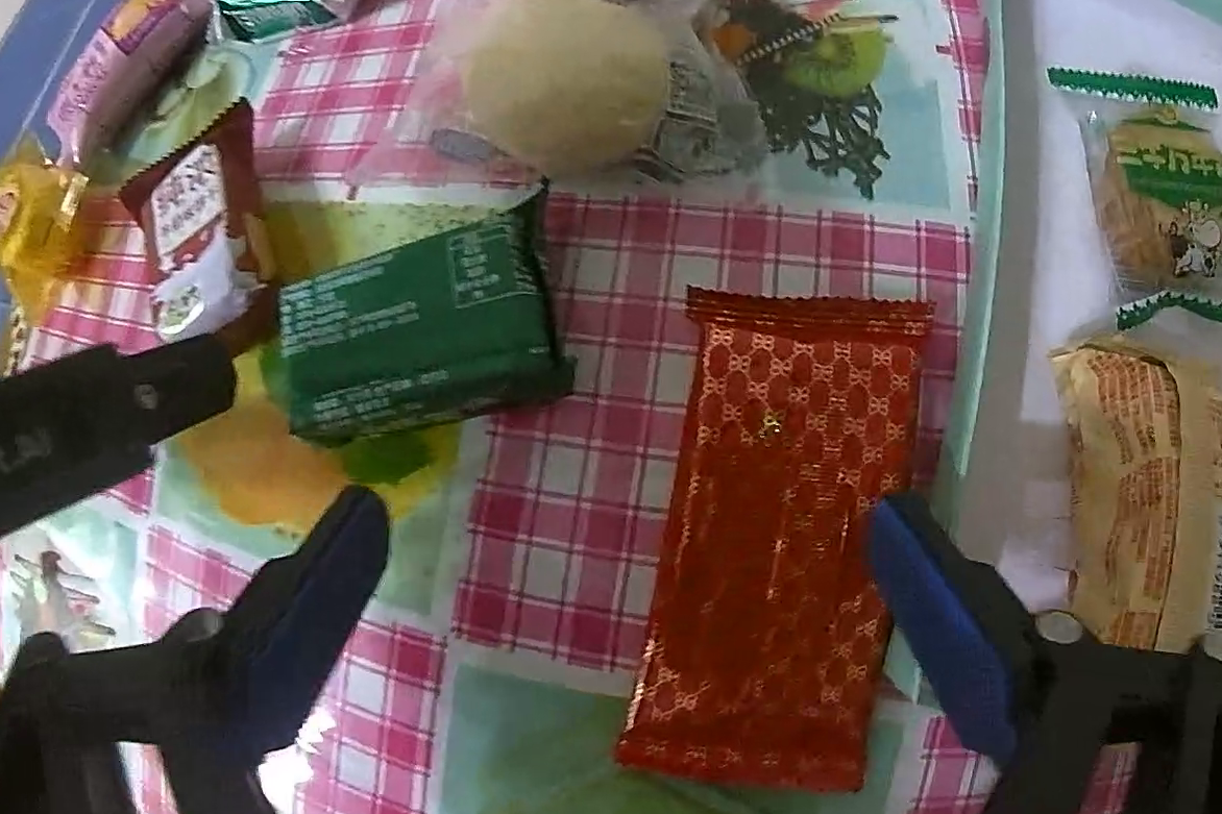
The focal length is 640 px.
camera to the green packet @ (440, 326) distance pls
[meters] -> 0.145 meters.
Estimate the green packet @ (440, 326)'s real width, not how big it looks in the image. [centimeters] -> 4.4 centimeters.
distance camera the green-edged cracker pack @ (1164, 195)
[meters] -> 0.125 meters.
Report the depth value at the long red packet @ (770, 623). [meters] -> 0.128 meters.
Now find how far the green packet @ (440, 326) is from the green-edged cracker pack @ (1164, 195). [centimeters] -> 19.2 centimeters.
